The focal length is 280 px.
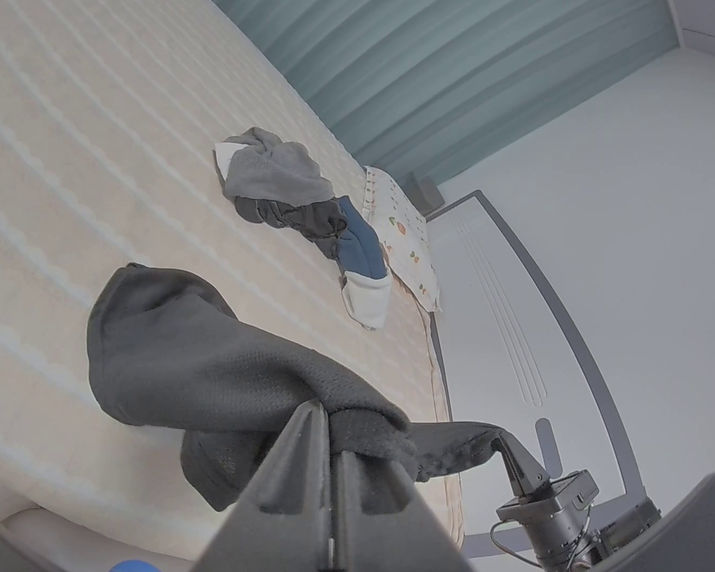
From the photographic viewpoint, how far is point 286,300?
449mm

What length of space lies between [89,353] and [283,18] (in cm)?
163.8

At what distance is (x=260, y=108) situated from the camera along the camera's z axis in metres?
0.668

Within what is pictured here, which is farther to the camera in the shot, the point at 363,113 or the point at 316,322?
the point at 363,113

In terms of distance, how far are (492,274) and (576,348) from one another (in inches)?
16.88

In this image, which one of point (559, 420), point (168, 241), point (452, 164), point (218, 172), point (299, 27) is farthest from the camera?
point (452, 164)

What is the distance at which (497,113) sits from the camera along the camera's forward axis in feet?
4.554

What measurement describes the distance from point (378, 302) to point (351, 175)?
696 millimetres

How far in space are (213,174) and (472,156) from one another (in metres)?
1.674

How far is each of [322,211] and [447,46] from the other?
1.357 meters

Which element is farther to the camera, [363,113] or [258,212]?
[363,113]

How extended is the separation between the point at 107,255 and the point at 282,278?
0.913ft

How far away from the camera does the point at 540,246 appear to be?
96.1 centimetres

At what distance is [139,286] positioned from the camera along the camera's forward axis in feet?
0.637

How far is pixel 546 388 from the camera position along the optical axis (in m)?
0.653

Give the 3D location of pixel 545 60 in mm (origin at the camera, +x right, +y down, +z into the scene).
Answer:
(1116, -1240, 1120)

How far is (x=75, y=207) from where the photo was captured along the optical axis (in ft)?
0.651

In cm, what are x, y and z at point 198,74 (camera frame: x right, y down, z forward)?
(-36.3, -49.3, 47.5)

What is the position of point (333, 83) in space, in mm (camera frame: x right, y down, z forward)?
(-111, -1084, 1266)

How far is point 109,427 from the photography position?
6.66 inches

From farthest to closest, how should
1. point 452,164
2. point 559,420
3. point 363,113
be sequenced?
point 452,164 > point 363,113 > point 559,420

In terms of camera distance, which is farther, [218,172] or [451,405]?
[451,405]

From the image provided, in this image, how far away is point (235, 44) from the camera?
28.96 inches
